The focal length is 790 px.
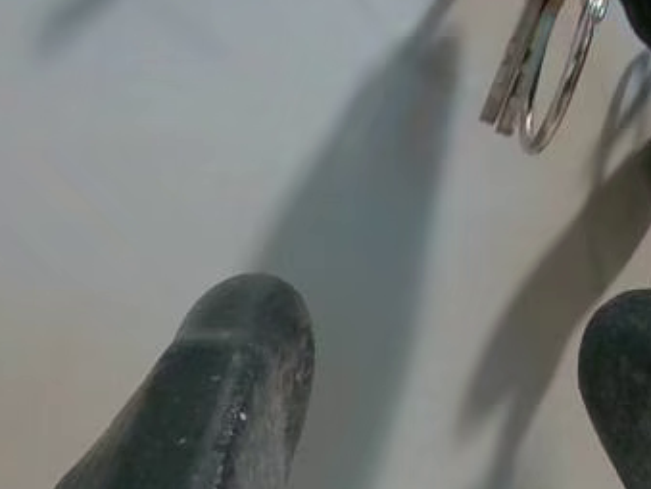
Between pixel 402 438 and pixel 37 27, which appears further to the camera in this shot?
pixel 402 438

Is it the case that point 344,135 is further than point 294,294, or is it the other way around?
point 344,135

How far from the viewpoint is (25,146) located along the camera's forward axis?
15.7 centimetres

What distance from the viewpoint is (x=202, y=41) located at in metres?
0.162

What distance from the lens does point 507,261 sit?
8.07 inches

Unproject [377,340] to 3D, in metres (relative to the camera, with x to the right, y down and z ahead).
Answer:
(0.014, 0.025, 0.199)

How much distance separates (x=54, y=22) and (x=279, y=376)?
101 mm

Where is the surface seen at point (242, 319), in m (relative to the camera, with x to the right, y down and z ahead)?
(-0.009, 0.008, 0.084)

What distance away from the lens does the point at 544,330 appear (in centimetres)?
21.7

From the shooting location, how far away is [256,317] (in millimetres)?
85

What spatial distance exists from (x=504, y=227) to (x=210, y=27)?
0.090 m

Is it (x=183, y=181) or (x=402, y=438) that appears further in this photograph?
(x=402, y=438)

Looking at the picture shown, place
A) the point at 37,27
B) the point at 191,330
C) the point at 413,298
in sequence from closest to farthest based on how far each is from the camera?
the point at 191,330 < the point at 37,27 < the point at 413,298

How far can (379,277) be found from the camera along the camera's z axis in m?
0.193

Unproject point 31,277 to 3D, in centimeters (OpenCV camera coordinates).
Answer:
(-6.1, 0.7, 16.5)

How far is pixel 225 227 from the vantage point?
17.6cm

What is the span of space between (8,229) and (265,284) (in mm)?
85

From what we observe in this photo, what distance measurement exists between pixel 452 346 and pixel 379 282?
3.1 cm

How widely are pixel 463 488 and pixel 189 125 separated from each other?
0.137 meters

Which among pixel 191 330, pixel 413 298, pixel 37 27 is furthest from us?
pixel 413 298

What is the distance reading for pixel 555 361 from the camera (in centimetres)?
22.3

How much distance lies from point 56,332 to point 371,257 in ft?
0.241

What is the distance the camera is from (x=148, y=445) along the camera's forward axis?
65 millimetres
